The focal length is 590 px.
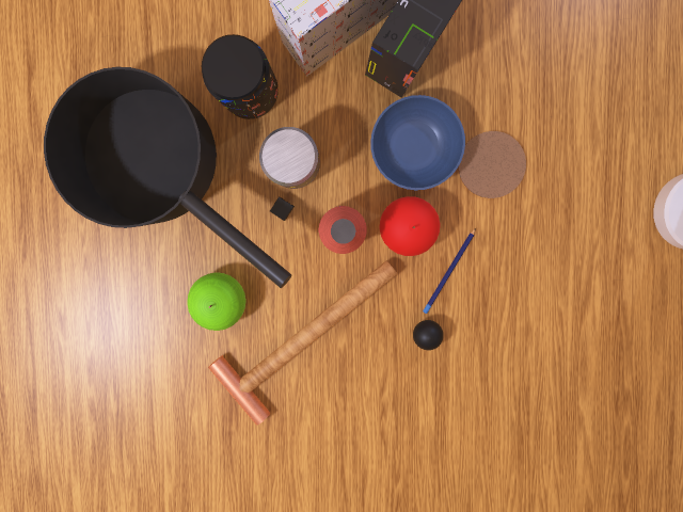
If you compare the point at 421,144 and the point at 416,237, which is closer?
the point at 416,237

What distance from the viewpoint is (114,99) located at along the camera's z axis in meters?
0.832

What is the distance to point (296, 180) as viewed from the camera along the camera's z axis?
2.426 feet

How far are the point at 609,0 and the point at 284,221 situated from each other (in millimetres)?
540

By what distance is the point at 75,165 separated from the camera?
0.804 meters

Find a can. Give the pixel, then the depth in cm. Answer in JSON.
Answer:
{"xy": [289, 158], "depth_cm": 73.7}

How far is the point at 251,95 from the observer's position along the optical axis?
2.319 feet

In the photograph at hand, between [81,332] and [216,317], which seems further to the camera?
[81,332]

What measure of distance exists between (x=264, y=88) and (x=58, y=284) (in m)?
0.432

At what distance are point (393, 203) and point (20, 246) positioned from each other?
54.8 centimetres

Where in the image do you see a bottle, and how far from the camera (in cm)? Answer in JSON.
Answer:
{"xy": [343, 229], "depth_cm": 71.2}

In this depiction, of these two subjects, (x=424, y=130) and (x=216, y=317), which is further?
(x=424, y=130)

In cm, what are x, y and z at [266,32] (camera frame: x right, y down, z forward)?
(-10.6, -31.5, 83.1)

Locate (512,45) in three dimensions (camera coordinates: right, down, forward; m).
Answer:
(0.237, -0.292, 0.837)

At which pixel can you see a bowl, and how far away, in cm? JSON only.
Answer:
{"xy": [417, 142], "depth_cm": 84.2}

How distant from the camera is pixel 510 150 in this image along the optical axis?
0.845 metres

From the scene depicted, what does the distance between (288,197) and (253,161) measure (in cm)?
7.2

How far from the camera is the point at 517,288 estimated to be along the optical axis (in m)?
0.865

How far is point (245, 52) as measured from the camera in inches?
27.24

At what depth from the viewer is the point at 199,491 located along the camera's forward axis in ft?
2.903

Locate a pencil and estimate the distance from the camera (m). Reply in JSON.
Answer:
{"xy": [448, 272], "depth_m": 0.855}
